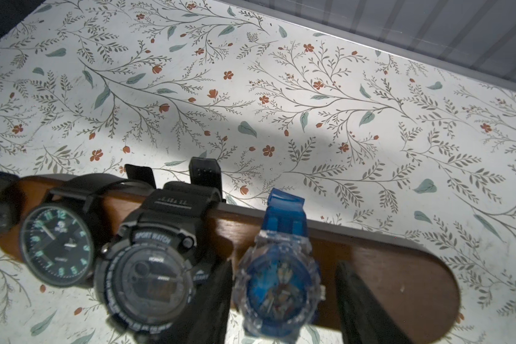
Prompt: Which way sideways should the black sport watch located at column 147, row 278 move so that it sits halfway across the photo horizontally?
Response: right

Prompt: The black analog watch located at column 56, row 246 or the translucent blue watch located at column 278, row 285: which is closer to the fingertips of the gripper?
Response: translucent blue watch

